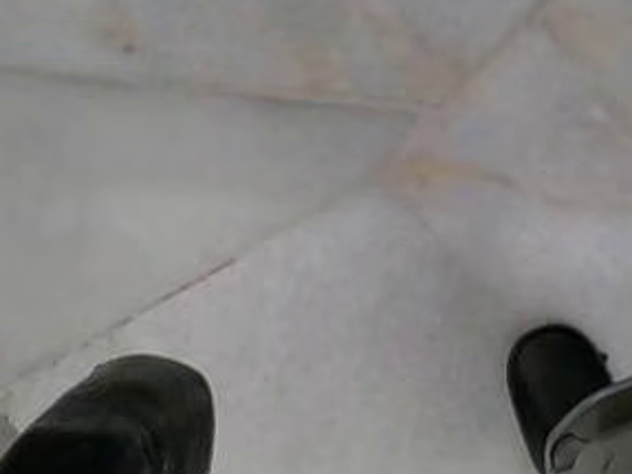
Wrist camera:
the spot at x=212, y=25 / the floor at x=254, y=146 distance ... 3.4 in
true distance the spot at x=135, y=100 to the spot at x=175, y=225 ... 3.5 in
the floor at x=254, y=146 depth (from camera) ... 25.0 in
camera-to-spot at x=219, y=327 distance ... 25.0 in
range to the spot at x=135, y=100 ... 25.5 in
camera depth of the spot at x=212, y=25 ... 25.2 in
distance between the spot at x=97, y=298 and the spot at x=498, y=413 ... 11.5 in
